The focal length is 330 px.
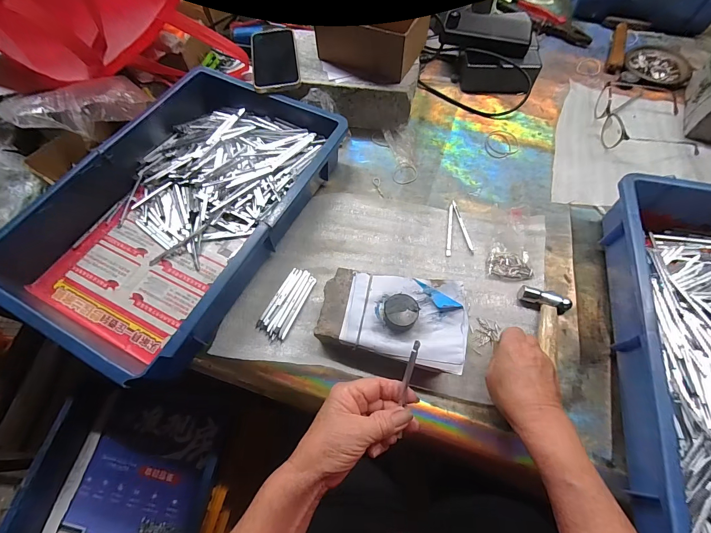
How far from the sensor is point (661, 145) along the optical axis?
1.718 feet

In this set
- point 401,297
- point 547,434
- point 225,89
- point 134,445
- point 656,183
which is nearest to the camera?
point 547,434

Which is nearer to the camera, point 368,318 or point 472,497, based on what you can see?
point 368,318

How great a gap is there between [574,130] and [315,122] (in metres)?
0.430

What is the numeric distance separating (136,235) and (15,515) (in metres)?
0.461

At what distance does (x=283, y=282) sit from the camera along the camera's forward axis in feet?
1.480

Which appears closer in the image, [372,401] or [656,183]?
[372,401]

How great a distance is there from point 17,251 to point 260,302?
298mm

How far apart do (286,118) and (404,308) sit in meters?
0.359

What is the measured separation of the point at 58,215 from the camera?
1.433 feet

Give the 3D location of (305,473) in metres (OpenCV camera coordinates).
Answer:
(-0.041, 0.168, 0.270)

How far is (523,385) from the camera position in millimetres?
321

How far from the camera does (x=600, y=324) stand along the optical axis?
0.416 m

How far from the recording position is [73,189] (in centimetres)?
44.0

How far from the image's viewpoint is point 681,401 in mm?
338

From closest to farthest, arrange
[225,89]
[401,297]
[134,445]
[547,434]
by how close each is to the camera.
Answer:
1. [547,434]
2. [401,297]
3. [225,89]
4. [134,445]

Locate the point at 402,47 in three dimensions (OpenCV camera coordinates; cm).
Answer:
(6.4, -30.3, 45.9)

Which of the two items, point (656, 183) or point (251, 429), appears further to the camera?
point (251, 429)

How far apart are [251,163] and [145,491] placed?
0.581 m

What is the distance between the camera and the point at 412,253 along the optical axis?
0.467 m

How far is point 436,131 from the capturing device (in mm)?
568

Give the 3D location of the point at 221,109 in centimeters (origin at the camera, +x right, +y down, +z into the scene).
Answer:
(-22.0, -25.7, 54.5)
